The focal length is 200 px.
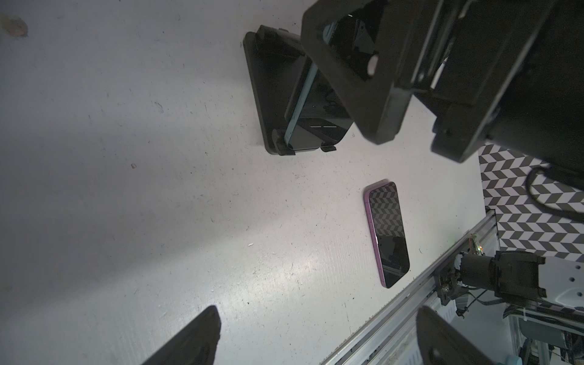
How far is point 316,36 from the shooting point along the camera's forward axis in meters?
0.111

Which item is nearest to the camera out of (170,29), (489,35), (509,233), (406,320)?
(489,35)

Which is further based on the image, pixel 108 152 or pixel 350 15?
pixel 108 152

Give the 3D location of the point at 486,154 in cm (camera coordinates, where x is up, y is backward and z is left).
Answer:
(13.2, -62.4, -51.9)

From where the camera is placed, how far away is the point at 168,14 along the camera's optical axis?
0.568 feet

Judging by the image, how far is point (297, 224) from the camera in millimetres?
235

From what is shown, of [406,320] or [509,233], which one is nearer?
[406,320]

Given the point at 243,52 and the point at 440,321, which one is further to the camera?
the point at 243,52

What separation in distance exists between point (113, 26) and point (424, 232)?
463mm

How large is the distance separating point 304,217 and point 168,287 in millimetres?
139

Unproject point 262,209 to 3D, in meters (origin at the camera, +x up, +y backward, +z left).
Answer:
(-0.010, -0.212, 0.053)

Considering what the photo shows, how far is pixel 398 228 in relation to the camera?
1.085 feet

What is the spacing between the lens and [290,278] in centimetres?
22.6

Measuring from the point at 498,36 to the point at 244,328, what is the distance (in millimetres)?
245

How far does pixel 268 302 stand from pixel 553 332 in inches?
38.58

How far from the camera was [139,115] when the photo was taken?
15.8 cm

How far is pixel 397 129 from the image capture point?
0.096m

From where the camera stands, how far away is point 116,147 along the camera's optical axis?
0.150m

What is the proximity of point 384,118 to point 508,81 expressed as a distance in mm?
40

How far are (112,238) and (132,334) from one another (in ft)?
0.219

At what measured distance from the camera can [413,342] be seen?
349 millimetres

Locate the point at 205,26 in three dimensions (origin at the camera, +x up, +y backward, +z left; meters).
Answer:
(0.149, -0.189, 0.101)

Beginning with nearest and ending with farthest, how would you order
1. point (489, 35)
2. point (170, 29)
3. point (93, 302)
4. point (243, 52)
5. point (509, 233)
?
point (489, 35)
point (93, 302)
point (170, 29)
point (243, 52)
point (509, 233)
